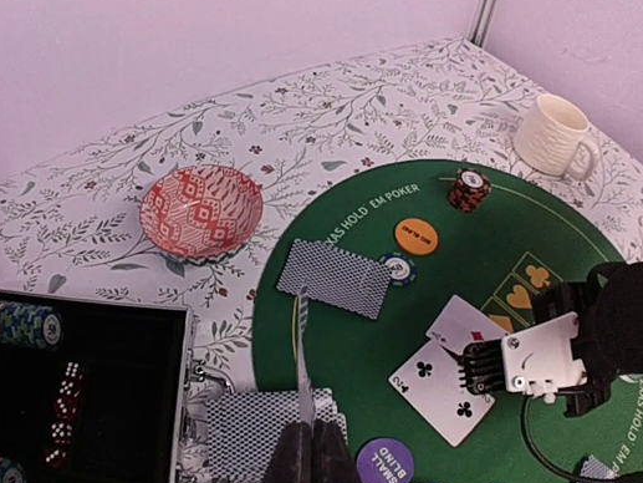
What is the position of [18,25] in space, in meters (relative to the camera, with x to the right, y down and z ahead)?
(-0.332, -0.233, 0.338)

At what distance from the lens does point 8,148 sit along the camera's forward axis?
1.400ft

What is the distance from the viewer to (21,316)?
0.30 m

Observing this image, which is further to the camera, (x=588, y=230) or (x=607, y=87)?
(x=607, y=87)

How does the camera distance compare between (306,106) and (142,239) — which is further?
(306,106)

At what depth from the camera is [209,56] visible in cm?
53.6

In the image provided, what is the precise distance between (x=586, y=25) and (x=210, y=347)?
0.86 metres

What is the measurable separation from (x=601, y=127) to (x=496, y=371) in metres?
0.74

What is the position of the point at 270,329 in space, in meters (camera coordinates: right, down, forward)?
(-0.045, 0.079, 0.373)

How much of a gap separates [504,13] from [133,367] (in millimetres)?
953

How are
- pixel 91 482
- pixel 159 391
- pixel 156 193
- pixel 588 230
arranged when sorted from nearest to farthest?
pixel 91 482 < pixel 159 391 < pixel 156 193 < pixel 588 230

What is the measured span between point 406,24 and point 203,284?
624 millimetres

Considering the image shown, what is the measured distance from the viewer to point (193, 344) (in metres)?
0.35

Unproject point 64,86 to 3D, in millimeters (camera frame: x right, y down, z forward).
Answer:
(-315, -187, 429)

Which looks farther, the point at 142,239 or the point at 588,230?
the point at 588,230

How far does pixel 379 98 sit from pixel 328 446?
61.2cm

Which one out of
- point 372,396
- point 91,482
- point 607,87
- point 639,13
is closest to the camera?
point 91,482

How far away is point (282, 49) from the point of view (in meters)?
0.60

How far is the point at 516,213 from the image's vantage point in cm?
49.9

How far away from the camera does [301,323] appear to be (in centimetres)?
37.1

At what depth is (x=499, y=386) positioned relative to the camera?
246 millimetres

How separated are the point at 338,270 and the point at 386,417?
0.489 feet

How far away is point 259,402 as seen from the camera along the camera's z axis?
11.94 inches
